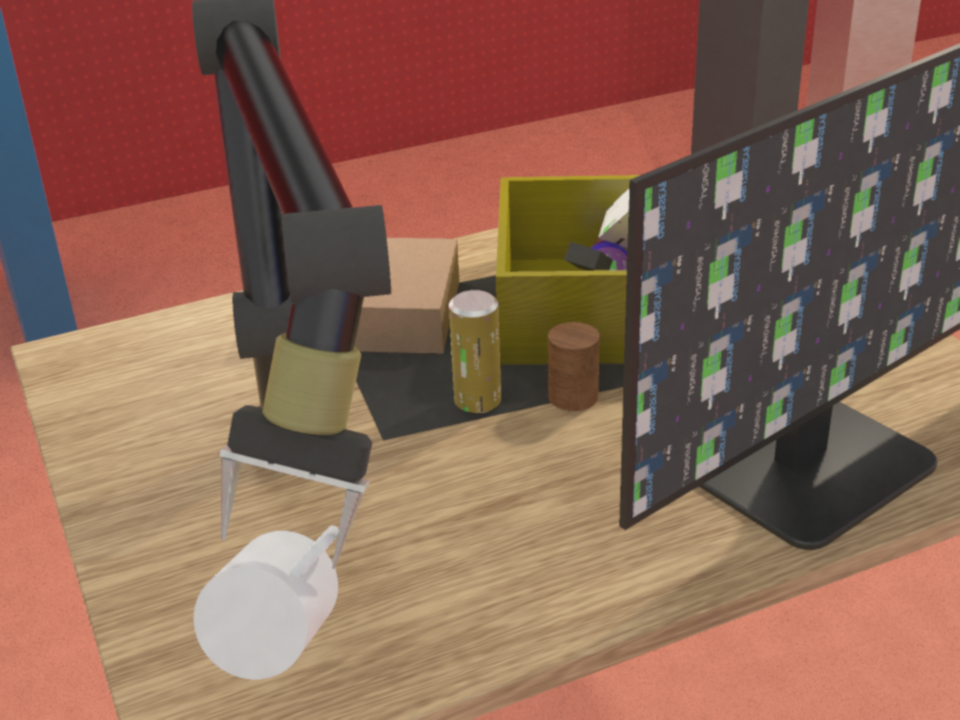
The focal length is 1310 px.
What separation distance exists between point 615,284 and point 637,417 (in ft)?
1.29

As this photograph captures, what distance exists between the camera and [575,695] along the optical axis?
7.401 ft

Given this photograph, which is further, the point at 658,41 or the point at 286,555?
the point at 658,41

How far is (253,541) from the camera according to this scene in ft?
3.55

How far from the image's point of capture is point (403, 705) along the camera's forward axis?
1118mm

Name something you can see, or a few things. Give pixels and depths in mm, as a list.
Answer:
- monitor [792, 305]: 1199 mm
- mug [267, 603]: 1001 mm

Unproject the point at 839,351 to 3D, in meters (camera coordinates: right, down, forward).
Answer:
(0.353, -0.008, 1.289)

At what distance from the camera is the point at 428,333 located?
1563mm

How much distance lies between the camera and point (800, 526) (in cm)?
127.8

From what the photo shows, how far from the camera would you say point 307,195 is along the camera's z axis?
1.01m

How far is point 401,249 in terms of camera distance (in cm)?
166.9

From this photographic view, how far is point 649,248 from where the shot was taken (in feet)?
3.38

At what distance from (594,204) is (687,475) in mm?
593

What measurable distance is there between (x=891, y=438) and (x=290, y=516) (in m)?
0.64

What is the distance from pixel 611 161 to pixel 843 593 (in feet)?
6.39

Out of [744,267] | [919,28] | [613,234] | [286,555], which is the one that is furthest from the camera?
[919,28]

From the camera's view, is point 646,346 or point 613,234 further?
point 613,234

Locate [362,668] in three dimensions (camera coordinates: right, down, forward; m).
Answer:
(-0.104, 0.272, 1.155)
